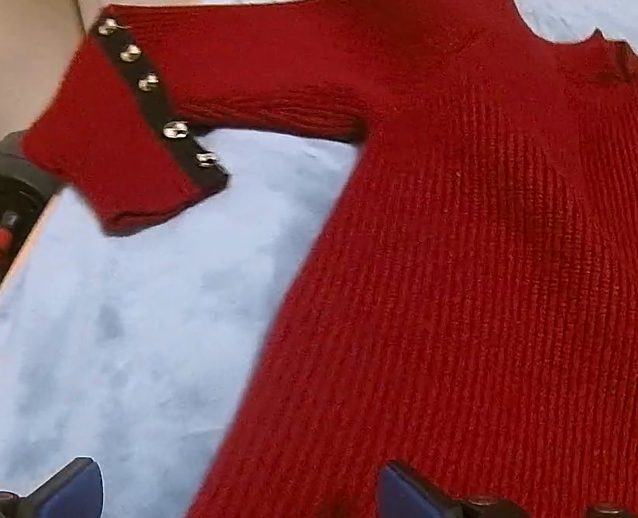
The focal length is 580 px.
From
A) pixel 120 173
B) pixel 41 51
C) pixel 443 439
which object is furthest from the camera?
pixel 41 51

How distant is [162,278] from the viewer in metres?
0.273

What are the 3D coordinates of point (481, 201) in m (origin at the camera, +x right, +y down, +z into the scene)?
(0.085, -0.031, 0.293)

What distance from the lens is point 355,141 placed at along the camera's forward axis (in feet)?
1.148

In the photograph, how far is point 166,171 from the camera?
30.8cm

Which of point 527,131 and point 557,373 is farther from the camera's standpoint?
point 527,131

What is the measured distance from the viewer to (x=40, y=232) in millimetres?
293

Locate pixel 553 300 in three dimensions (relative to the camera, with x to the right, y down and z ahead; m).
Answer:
(0.110, 0.017, 0.254)

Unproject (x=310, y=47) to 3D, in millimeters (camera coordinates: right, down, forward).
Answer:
(-3, -143, 373)

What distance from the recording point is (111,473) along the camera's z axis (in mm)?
205

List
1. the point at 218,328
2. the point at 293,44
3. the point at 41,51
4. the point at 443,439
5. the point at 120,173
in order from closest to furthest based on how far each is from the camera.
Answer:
1. the point at 443,439
2. the point at 218,328
3. the point at 120,173
4. the point at 293,44
5. the point at 41,51

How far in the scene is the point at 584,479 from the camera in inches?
7.92

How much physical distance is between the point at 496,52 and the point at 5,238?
2.230 ft

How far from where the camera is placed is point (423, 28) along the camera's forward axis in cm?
36.9

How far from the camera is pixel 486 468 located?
0.671 ft

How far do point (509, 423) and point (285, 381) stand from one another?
0.301ft

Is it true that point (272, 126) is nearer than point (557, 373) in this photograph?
No

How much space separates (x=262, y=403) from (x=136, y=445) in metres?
0.055

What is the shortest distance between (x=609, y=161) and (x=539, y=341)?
158 millimetres

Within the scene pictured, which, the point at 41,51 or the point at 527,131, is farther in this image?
the point at 41,51

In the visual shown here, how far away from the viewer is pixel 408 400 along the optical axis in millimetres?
219

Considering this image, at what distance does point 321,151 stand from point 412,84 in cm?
7.3

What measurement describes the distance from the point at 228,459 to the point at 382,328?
0.085 meters
